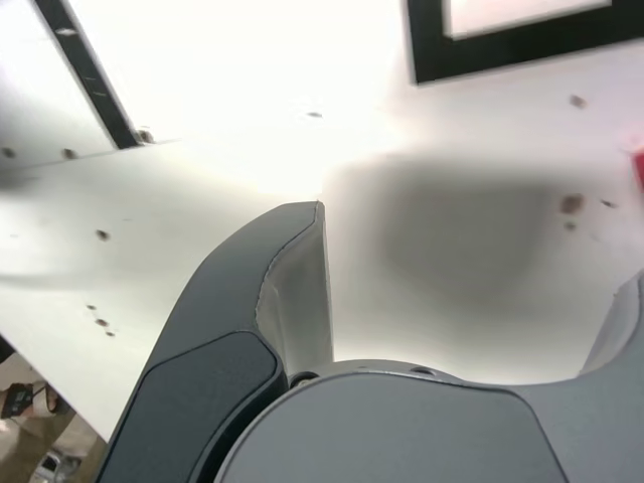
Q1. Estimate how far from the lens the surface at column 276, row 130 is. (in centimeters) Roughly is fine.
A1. 22

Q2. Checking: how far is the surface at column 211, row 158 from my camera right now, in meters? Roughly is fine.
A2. 0.24

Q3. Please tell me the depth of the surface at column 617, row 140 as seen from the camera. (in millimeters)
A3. 189

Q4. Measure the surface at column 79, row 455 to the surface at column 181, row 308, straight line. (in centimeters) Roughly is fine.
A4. 345

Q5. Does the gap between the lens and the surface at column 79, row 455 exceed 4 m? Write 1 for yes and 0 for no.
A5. 0

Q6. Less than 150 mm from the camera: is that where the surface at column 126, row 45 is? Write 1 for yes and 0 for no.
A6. 0

